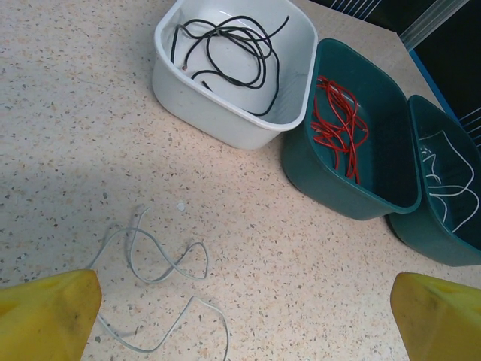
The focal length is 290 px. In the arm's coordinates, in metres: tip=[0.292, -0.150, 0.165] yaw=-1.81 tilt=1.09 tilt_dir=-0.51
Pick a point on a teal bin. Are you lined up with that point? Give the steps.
Teal bin: at (386, 189)
Where the gripper would land if lowered straight down: (146, 325)
Error right in the picture ≈ 0.264 m
Error up in the picture ≈ 0.166 m
Picture right, in the arm's axes = (cos(yaw), sin(yaw)) = (cos(-1.81), sin(-1.81)) = (-0.237, -0.972)
Picture up, in the arm's axes = (-sin(yaw), cos(yaw)) = (0.972, -0.237)
Move = error right × picture right + error up × picture up = 0.264 × (-0.237, -0.972) + 0.166 × (0.972, -0.237) = (0.099, -0.296) m
New position = tip + move = (0.292, -0.150) + (0.099, -0.296) = (0.391, -0.446) m
Distance to move = √(0.099² + (-0.296)²) = 0.312 m
Lined up (within 0.02 m)? 0.312 ≥ 0.02, so no
